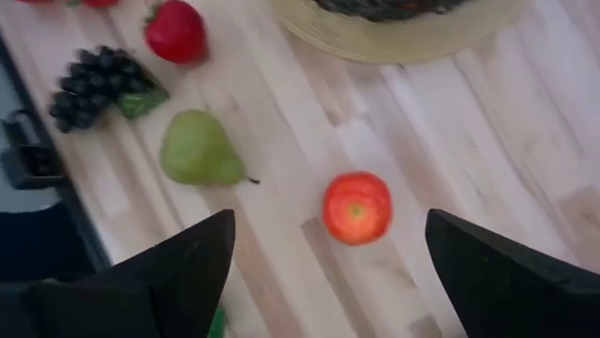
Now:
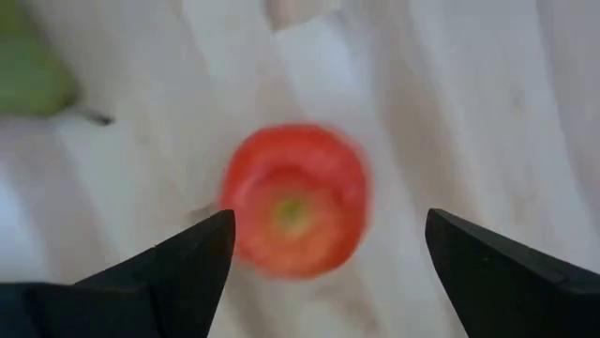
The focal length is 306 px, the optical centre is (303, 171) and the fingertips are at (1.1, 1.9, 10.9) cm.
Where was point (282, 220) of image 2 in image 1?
[352, 214]
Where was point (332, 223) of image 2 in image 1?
[375, 213]
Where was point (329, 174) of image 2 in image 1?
[370, 191]
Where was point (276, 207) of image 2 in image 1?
[349, 209]
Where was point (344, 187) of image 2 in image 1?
[380, 197]
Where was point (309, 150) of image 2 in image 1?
[362, 183]
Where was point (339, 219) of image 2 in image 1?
[378, 211]
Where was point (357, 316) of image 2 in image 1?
[400, 277]
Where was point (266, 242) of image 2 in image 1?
[345, 225]
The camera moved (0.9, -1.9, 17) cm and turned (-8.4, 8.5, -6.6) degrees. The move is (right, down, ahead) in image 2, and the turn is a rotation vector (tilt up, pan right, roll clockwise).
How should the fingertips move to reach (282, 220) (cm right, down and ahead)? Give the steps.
Match in image 1: (352, 214)
Lens distortion: small
Without the rotation = (352, 214) rotated by (8.4, -8.5, 6.6) degrees = (303, 171)
Disparity in y = 171 − 220 = -49 px
Pixels from centre = 171 − 171 = 0 px
Depth = (focal length × move down − pixels from centre × move ahead) ÷ disparity = (306 × (-1.9) − 0 × 17) ÷ (-49) = (-581.4 − 0) ÷ (-49) = -581.4 ÷ (-49) = 11.9 cm
Right of the camera = (x − centre x) × depth ÷ focal length = (282 − 303) × 11.9 ÷ 306 = -0.8 cm
Down from the camera = (y − centre y) × depth ÷ focal length = (220 − 171) × 11.9 ÷ 306 = 1.9 cm
Offset = (right, down, depth) − fingertips = (-0.8, 1.9, 11.9) − (1.1, 1.9, 10.9) = (-1.9, 0.0, 1.0) cm
If I closed now, would that point be between the fingertips? maybe
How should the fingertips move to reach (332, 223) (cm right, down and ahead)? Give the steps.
Match in image 1: (375, 213)
Lens distortion: small
Without the rotation = (375, 213) rotated by (8.4, -8.5, 6.6) degrees = (325, 173)
Disparity in y = 173 − 223 = -50 px
Pixels from centre = 173 − 171 = 2 px
Depth = (focal length × move down − pixels from centre × move ahead) ÷ disparity = (306 × (-1.9) − 2 × 17) ÷ (-50) = (-581.4 − 34) ÷ (-50) = -615.4 ÷ (-50) = 12.3 cm
Right of the camera = (x − centre x) × depth ÷ focal length = (332 − 303) × 12.3 ÷ 306 = 1.2 cm
Down from the camera = (y − centre y) × depth ÷ focal length = (223 − 171) × 12.3 ÷ 306 = 2.1 cm
Offset = (right, down, depth) − fingertips = (1.2, 2.1, 12.3) − (1.1, 1.9, 10.9) = (0.1, 0.2, 1.4) cm
If I closed now, would that point be between the fingertips? maybe
